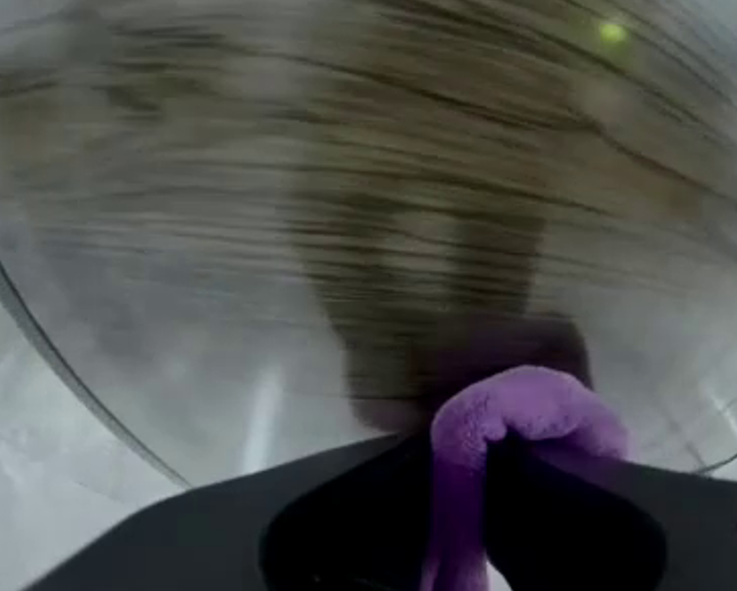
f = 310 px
the spot at pixel (442, 504) depth: 9cm
the spot at pixel (499, 386) depth from viewpoint: 9cm
estimated depth of the purple cloth near (497, 428): 8cm
